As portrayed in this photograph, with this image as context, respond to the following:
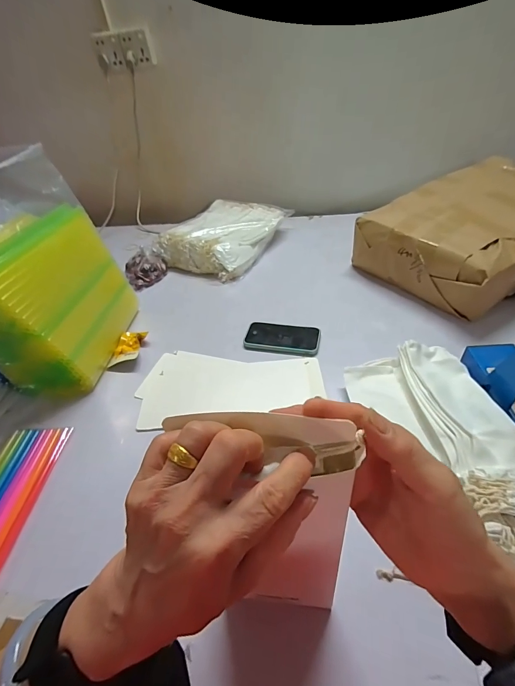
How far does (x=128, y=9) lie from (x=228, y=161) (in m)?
0.471

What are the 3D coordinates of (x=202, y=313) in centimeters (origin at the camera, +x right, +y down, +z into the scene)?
(-14.0, -7.6, 83.3)

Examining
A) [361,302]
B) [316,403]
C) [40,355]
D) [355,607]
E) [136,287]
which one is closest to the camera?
[316,403]

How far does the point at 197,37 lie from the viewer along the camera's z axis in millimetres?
983

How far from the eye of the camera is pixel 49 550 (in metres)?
0.451

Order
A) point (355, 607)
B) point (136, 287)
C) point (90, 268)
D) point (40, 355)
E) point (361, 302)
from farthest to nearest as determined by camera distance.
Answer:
point (136, 287) > point (361, 302) > point (90, 268) > point (40, 355) > point (355, 607)

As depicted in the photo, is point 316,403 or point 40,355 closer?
point 316,403

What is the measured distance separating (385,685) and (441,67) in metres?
1.714

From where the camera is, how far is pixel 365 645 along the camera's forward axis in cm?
34.1

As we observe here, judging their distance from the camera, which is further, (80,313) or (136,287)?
(136,287)

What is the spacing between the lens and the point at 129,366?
684mm

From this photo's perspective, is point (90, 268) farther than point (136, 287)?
No

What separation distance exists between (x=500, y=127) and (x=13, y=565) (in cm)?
183.4

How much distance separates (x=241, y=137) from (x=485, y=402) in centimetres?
114.2

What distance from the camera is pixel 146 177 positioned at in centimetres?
121.8

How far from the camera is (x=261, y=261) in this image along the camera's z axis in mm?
955

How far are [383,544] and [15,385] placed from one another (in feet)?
2.321

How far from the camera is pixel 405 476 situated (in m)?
0.185

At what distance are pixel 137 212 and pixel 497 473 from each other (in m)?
1.332

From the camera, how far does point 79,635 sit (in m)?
0.186

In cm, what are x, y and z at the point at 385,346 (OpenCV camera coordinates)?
(29.9, 0.9, 75.9)

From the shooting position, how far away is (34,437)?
55.9 cm

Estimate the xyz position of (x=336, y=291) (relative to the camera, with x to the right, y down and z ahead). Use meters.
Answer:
(0.207, -0.135, 0.849)
